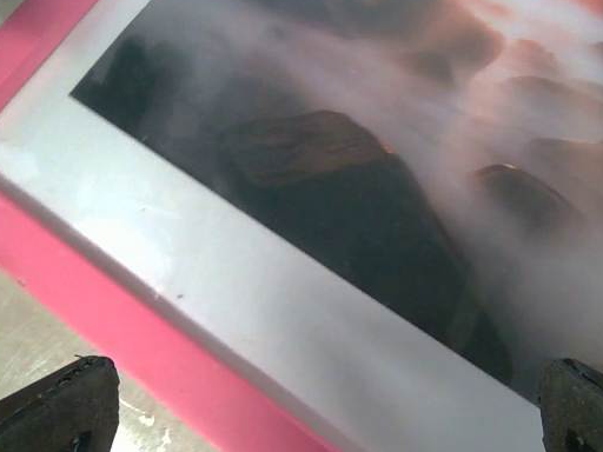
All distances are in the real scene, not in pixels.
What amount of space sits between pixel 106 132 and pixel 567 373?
0.181 metres

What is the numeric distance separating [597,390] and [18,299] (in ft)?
0.641

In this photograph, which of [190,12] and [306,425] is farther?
[190,12]

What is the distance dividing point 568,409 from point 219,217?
12.8cm

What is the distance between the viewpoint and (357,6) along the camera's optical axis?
188 mm

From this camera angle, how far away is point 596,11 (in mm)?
173

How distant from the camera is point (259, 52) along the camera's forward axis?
0.189 meters

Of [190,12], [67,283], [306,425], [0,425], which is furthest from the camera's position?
[190,12]

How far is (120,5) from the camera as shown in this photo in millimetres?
206

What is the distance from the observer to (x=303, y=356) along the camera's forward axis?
0.516 feet

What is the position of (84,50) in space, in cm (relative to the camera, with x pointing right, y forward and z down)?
(-9.4, 20.3, -7.6)

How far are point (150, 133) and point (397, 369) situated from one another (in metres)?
0.130

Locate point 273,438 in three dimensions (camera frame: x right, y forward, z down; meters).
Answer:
(-0.009, 0.151, 0.070)

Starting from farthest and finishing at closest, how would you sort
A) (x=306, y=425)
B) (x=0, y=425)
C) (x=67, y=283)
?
(x=67, y=283), (x=306, y=425), (x=0, y=425)

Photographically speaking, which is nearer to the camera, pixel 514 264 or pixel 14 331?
pixel 514 264

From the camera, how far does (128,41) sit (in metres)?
0.200

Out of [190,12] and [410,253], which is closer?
[410,253]

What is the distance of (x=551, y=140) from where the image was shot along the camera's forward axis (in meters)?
0.162

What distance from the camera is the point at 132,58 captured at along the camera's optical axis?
7.77 inches

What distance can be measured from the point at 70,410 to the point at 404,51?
16.3cm

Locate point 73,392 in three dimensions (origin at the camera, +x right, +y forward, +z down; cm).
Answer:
(-4.0, 8.2, 2.9)

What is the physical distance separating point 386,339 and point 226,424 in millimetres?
60

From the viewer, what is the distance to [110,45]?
20.0 cm
